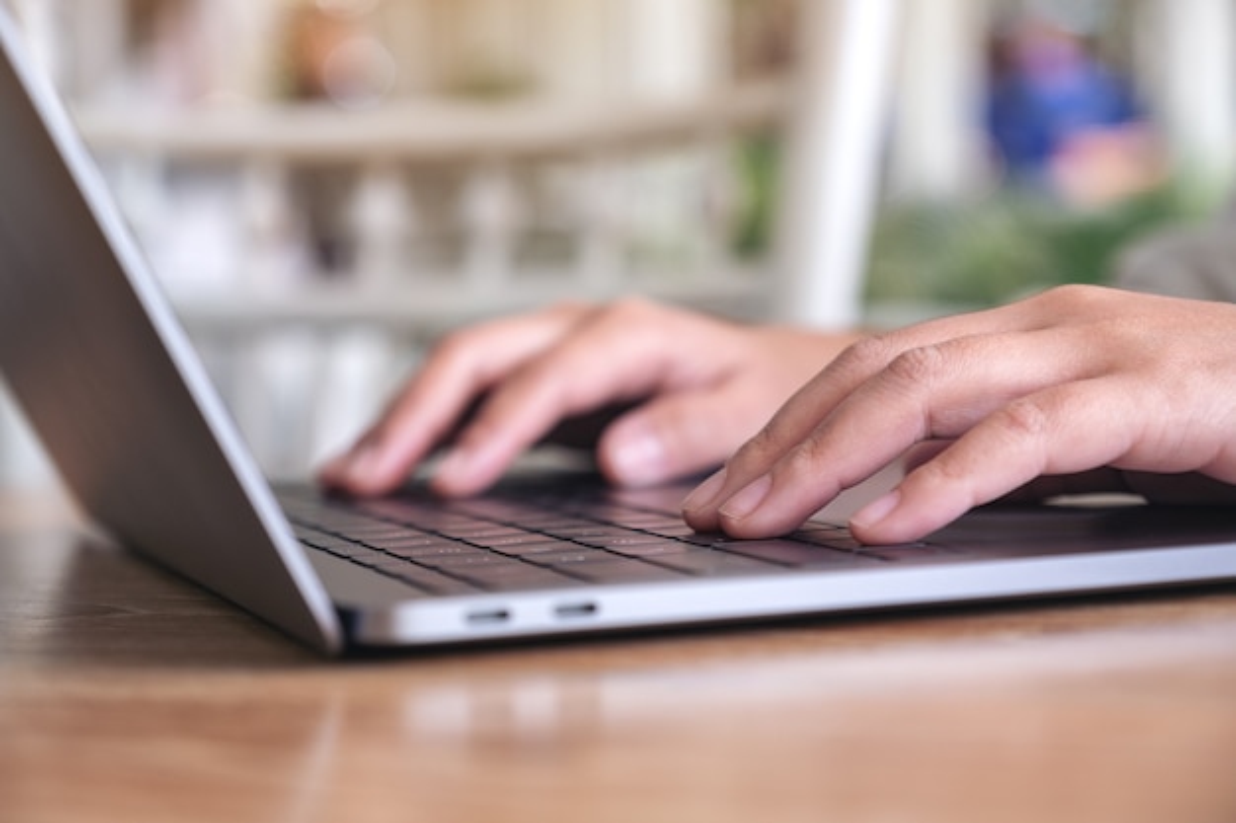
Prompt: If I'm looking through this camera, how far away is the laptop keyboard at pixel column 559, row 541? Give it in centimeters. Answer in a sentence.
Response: Along the camera's viewing axis, the laptop keyboard at pixel column 559, row 541 is 60.1cm out.

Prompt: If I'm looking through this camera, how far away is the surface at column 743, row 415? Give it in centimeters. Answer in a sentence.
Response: Along the camera's viewing axis, the surface at column 743, row 415 is 75.2cm out.

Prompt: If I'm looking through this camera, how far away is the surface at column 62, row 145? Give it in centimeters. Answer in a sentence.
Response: Along the camera's viewing axis, the surface at column 62, row 145 is 53.2cm out.

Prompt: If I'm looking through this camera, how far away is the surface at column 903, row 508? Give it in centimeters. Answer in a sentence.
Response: Along the camera's viewing axis, the surface at column 903, row 508 is 57.9cm out.

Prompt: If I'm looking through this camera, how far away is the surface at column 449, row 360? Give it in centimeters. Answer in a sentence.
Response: Along the camera's viewing axis, the surface at column 449, row 360 is 78.1cm out.

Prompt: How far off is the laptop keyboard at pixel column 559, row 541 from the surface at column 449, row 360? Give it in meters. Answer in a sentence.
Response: As the crow flies, the surface at column 449, row 360 to the laptop keyboard at pixel column 559, row 541 is 0.190m.

